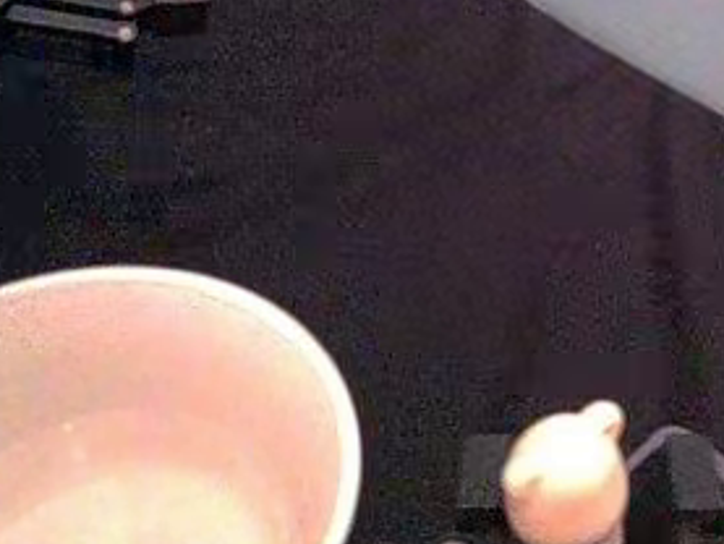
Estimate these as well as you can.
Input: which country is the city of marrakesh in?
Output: marrakesh is in morocco.
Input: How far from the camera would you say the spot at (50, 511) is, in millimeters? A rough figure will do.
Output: 317
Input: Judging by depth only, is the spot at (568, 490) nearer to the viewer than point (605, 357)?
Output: yep
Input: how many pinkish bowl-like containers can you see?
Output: just one
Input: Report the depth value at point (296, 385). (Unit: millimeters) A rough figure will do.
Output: 288
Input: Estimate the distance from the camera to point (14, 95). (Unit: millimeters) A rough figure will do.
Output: 486
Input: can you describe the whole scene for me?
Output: a round, pale pink container with a light rim sits at the lower left, partly cut off, against a dark surface. at the lower right there's a pale, rounded object with a small bump on top, and a few thin metallic-looking pieces show at the top left. a light grey area fills the top right corner, and the picture is pretty blurry.
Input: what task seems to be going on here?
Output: it's hard to say for sure, but it might be moving the small pale object near or into the round container.
